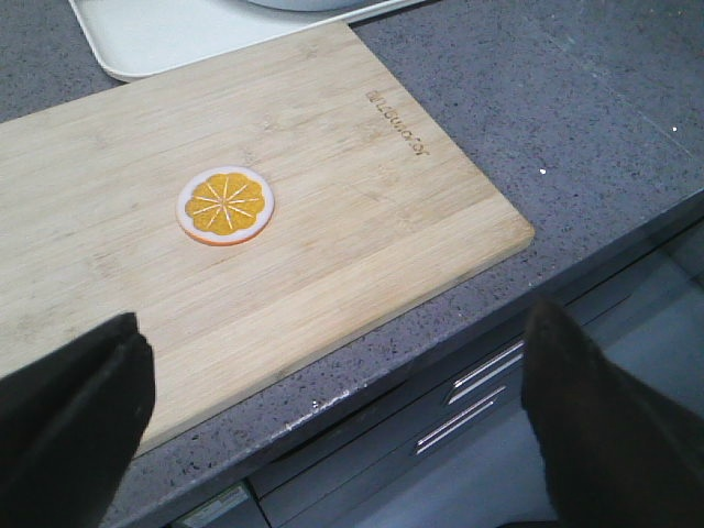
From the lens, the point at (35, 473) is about 7.0 cm away.
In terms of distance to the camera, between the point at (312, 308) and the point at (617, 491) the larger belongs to the point at (312, 308).
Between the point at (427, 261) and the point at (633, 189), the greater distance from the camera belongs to the point at (633, 189).
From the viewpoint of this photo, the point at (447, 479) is 103.0 cm away.
